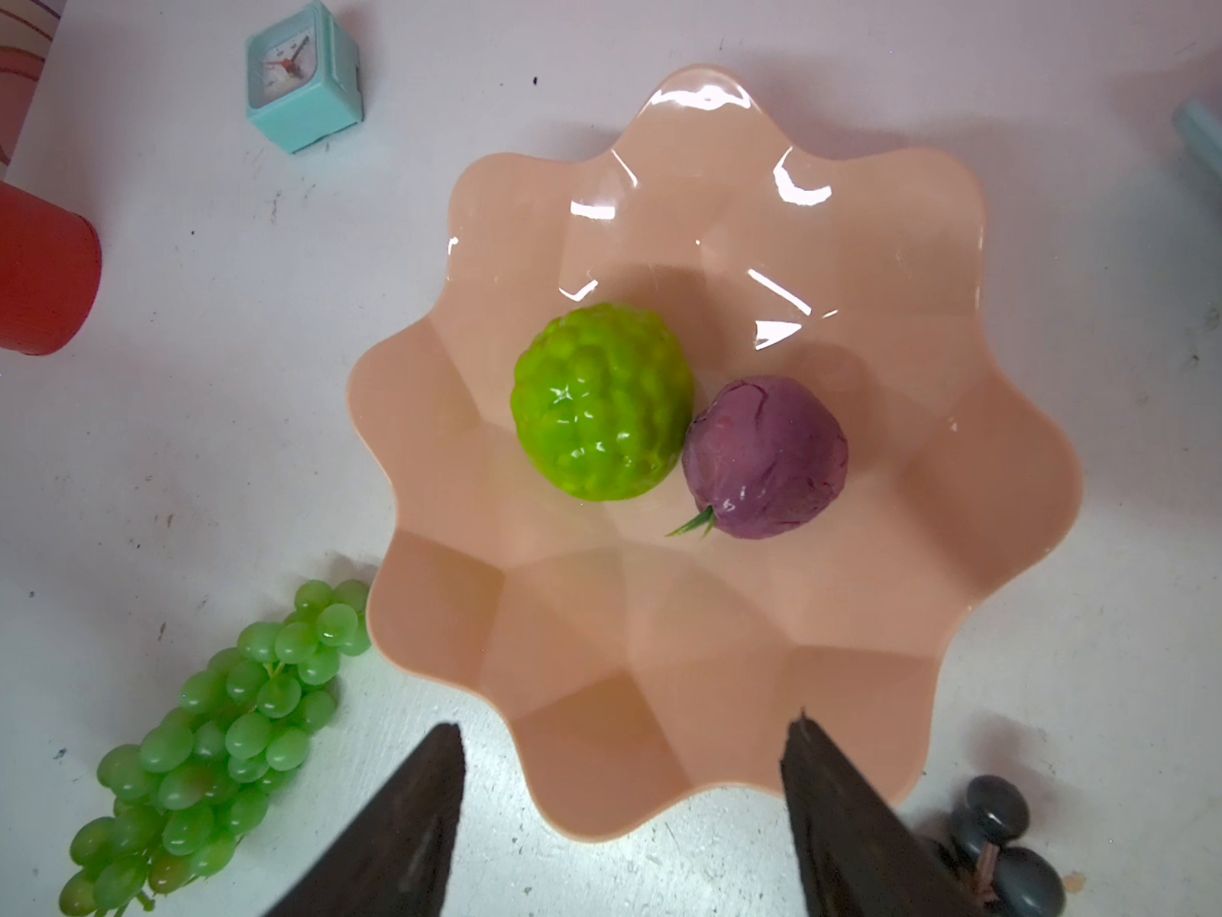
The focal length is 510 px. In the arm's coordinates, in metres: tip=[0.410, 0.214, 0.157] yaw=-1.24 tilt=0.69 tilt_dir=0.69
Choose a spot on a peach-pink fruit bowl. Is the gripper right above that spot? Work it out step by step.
Peach-pink fruit bowl: at (635, 636)
Where the gripper would land: (702, 642)
Offset right in the picture ≈ -0.028 m
Offset up in the picture ≈ 0.000 m
Picture right, in the arm's axes = (cos(yaw), sin(yaw)) = (cos(-1.24), sin(-1.24)) = (0.325, -0.946)
Picture up, in the arm's axes = (-sin(yaw), cos(yaw)) = (0.946, 0.325)
Move = offset right × picture right + offset up × picture up = -0.028 × (0.325, -0.946) + 0.000 × (0.946, 0.325) = (-0.009, 0.026) m
Goal = tip + move = (0.410, 0.214) + (-0.009, 0.026) = (0.401, 0.240) m
Distance to move = √((-0.009)² + 0.026²) = 0.028 m
Lined up (within 0.02 m)? 0.028 ≥ 0.02, so no
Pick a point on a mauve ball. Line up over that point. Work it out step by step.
Mauve ball: at (765, 456)
Where the gripper would land: (702, 642)
Offset right in the picture ≈ 0.028 m
Offset up in the picture ≈ 0.062 m
Picture right, in the arm's axes = (cos(yaw), sin(yaw)) = (cos(-1.24), sin(-1.24)) = (0.325, -0.946)
Picture up, in the arm's axes = (-sin(yaw), cos(yaw)) = (0.946, 0.325)
Move = offset right × picture right + offset up × picture up = 0.028 × (0.325, -0.946) + 0.062 × (0.946, 0.325) = (0.068, -0.006) m
Goal = tip + move = (0.410, 0.214) + (0.068, -0.006) = (0.478, 0.208) m
Distance to move = √(0.068² + (-0.006)²) = 0.068 m
Lined up before moving (within 0.02 m)? 0.068 ≥ 0.02, so no
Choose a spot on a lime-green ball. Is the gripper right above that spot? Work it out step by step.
Lime-green ball: at (601, 403)
Where the gripper would land: (702, 642)
Offset right in the picture ≈ -0.027 m
Offset up in the picture ≈ 0.082 m
Picture right, in the arm's axes = (cos(yaw), sin(yaw)) = (cos(-1.24), sin(-1.24)) = (0.325, -0.946)
Picture up, in the arm's axes = (-sin(yaw), cos(yaw)) = (0.946, 0.325)
Move = offset right × picture right + offset up × picture up = -0.027 × (0.325, -0.946) + 0.082 × (0.946, 0.325) = (0.069, 0.052) m
Goal = tip + move = (0.410, 0.214) + (0.069, 0.052) = (0.479, 0.266) m
Distance to move = √(0.069² + 0.052²) = 0.086 m
Lined up (within 0.02 m)? 0.086 ≥ 0.02, so no
